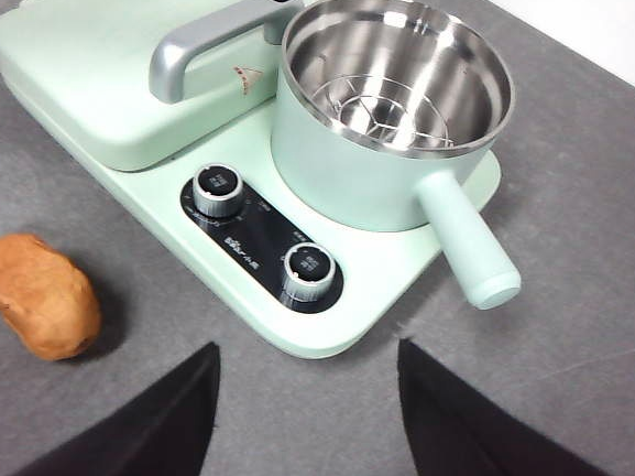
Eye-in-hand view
Identify which of the potato and the lid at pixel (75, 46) is farther from the gripper's fingertips. Answer: The lid
Which direction, right or left, gets the nudged handle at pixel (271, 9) over to the potato? Answer: Left
To place the nudged handle at the potato, would a person move it down or up in the picture? Answer: Down
